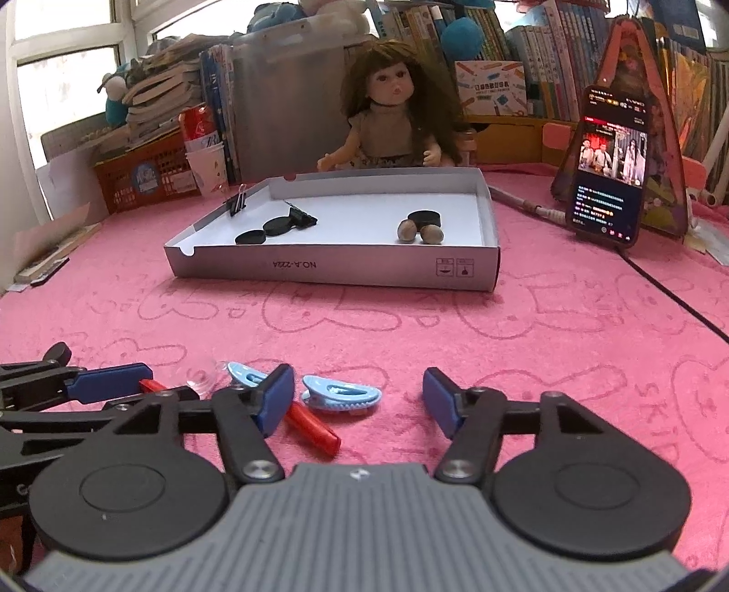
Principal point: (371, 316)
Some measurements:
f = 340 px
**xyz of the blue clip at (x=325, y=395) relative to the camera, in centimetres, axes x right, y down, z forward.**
[-1.8, 5.1, 15.9]

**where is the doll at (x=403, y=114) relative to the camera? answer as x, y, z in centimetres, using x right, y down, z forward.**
[6.2, -25.7, 44.6]

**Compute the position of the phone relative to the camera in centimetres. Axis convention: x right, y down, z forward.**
[23.8, -9.2, 25.9]

